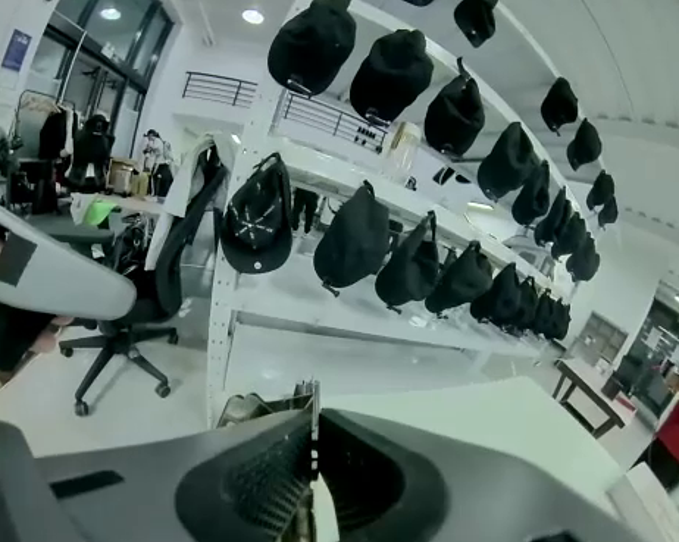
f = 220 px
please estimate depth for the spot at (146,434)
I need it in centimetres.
Approx. 59.6 centimetres.
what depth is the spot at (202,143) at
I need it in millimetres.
Approx. 637 millimetres.
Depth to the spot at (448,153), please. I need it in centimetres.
Approx. 55.3 centimetres.
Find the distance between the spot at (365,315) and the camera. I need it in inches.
Approx. 26.3 inches.
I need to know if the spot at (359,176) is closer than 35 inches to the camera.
Yes.
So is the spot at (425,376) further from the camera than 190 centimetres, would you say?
No.
